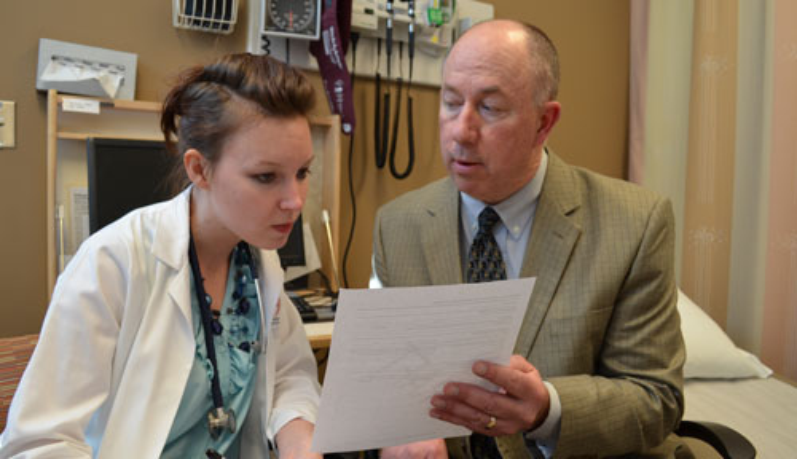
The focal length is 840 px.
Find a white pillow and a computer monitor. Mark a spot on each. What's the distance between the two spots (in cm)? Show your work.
White pillow: pixel (713, 348), depth ≈ 176.7 cm
Computer monitor: pixel (125, 177), depth ≈ 156.1 cm
Gap across the image ≈ 121.8 cm
Depth gap = 176.7 − 156.1 = 20.6 cm
Straight-line distance = √(gap across the image² + depth gap²) = √(121.8² + 20.6²) = 123.5 cm
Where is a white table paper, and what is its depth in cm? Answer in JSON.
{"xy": [410, 357], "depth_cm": 99.6}
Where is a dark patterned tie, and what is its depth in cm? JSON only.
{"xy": [485, 252], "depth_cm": 128.7}
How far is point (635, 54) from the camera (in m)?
2.270
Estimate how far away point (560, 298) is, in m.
1.230
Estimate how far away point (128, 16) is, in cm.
165.4
